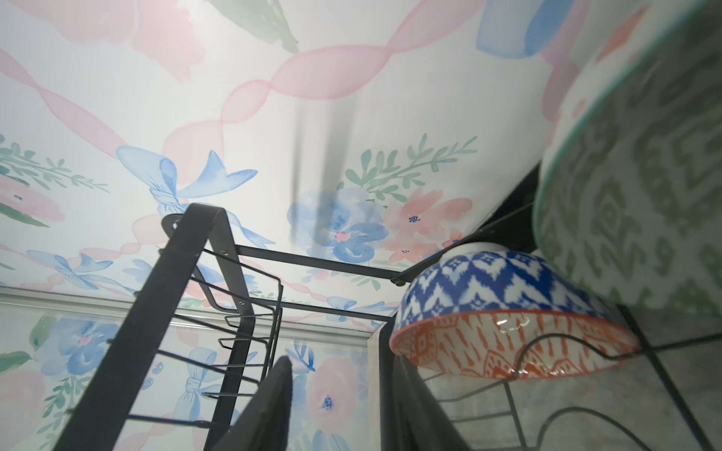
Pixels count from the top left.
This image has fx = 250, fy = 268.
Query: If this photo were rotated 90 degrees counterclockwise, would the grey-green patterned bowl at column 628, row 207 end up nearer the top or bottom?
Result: top
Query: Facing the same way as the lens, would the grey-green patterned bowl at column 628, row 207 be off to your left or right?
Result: right
